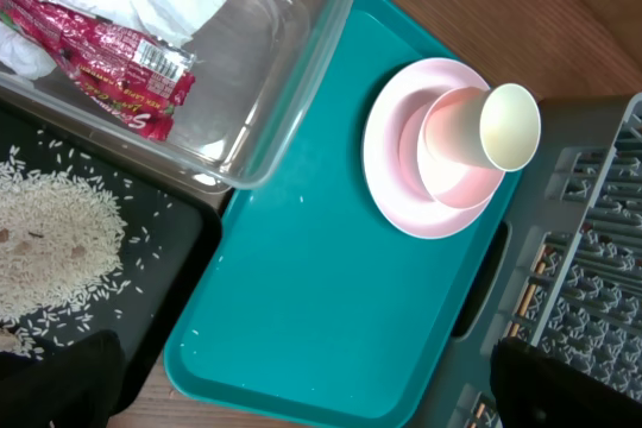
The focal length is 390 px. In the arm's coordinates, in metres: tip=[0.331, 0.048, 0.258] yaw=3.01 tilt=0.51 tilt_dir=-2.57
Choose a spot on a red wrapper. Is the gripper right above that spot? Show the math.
Red wrapper: at (126, 70)
Where the gripper would land: (189, 216)
Offset right in the picture ~ -0.042 m
Offset up in the picture ~ 0.107 m
Picture right, in the arm's axes = (cos(yaw), sin(yaw)) = (cos(3.01), sin(3.01)) = (-0.991, 0.131)
Picture up, in the arm's axes = (-sin(yaw), cos(yaw)) = (-0.131, -0.991)
Move = offset right * picture right + offset up * picture up = -0.042 * (-0.991, 0.131) + 0.107 * (-0.131, -0.991) = (0.028, -0.112) m
New position = tip + move = (0.331, 0.048) + (0.028, -0.112) = (0.359, -0.064) m
Length of the move = sqrt(0.028**2 + (-0.112)**2) = 0.115 m
Lined up (within 0.02 m)? 0.115 >= 0.02, so no
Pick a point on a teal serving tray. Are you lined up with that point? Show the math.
Teal serving tray: at (306, 342)
Where the gripper would land: (189, 216)
Offset right in the picture ~ 0.112 m
Offset up in the picture ~ -0.137 m
Picture right, in the arm's axes = (cos(yaw), sin(yaw)) = (cos(3.01), sin(3.01)) = (-0.991, 0.131)
Picture up, in the arm's axes = (-sin(yaw), cos(yaw)) = (-0.131, -0.991)
Move = offset right * picture right + offset up * picture up = 0.112 * (-0.991, 0.131) + (-0.137) * (-0.131, -0.991) = (-0.093, 0.150) m
New position = tip + move = (0.331, 0.048) + (-0.093, 0.150) = (0.238, 0.198) m
Length of the move = sqrt((-0.093)**2 + 0.150**2) = 0.176 m
Lined up (within 0.02 m)? 0.176 >= 0.02, so no
